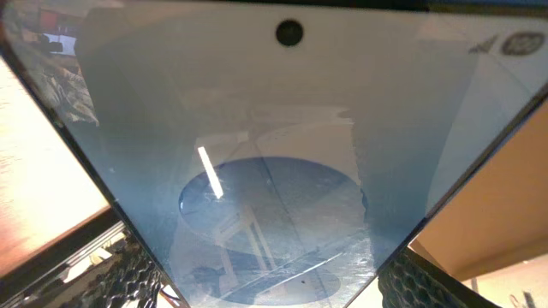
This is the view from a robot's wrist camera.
I want to know how far the point at (249,153) is from the point at (323,250). Report lengths in meters.
0.04
Distance of the point at (423,133) relative to the point at (527,228) in meters?
0.94
Is the point at (249,153) nearer to the point the photo was taken from than the point at (517,184)? True or false?
True.
Which has the larger distance to the camera, the point at (527,228) or the point at (70,252)?
point at (527,228)
Depth comparison between the point at (423,133) and the point at (323,250): which is farther?
point at (323,250)
Estimate the real-world distance between the point at (70,252) and the point at (517,184). Report lengths in meters.
0.95
Is the point at (347,236) more than 0.14 m from where the picture was taken? True or false?
False.
